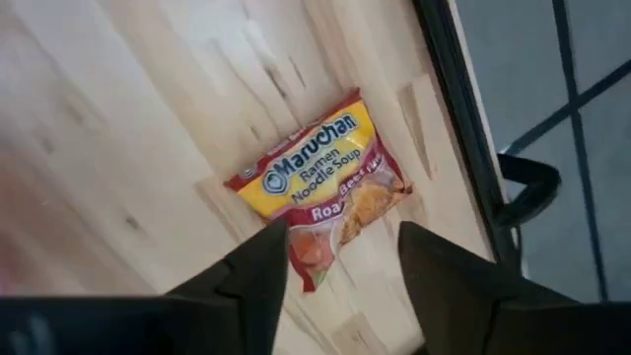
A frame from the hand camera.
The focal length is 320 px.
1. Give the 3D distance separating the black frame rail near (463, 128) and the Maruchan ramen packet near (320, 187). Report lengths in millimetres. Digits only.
188
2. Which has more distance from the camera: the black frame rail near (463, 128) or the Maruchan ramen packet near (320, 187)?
black frame rail
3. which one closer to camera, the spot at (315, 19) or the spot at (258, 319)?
spot at (258, 319)
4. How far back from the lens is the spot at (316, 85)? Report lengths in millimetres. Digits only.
278
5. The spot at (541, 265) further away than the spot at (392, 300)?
yep
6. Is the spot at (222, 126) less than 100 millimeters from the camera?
nope
